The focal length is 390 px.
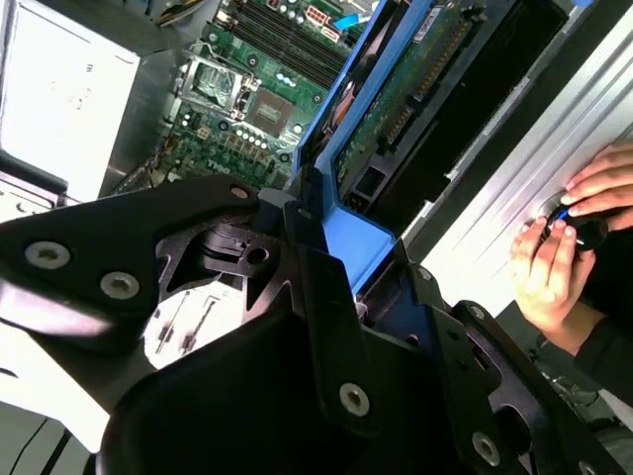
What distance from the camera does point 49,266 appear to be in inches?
2.54

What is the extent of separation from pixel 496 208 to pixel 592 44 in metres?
0.273

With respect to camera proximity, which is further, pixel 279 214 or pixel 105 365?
pixel 279 214

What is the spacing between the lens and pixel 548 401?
0.094 m

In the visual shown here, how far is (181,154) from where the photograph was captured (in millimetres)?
440

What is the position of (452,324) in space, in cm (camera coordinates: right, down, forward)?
(3.6, 2.3, 10.2)

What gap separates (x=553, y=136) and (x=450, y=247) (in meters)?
0.180

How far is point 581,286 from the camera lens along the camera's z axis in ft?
1.625

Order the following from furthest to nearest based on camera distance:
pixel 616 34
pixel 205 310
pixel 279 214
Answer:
1. pixel 205 310
2. pixel 616 34
3. pixel 279 214

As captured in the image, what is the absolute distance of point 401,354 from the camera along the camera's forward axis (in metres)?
0.090

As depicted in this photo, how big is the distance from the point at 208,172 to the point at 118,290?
15.86 inches

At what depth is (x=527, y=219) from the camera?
50.7 cm

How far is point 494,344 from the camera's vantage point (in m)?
0.110

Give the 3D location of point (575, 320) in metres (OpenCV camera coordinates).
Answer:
(0.392, 0.128, 0.584)

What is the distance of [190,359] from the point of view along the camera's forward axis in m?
0.067

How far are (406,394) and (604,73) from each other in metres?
0.498

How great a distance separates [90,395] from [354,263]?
93 mm

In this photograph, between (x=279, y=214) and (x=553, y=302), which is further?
(x=553, y=302)

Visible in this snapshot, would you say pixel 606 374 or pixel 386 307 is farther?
pixel 606 374

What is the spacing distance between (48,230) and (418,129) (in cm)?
10.3

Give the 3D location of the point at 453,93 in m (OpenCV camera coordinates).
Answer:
(0.042, -0.043, 0.118)

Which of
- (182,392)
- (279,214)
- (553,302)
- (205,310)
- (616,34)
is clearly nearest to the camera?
(182,392)

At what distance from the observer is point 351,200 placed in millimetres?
142
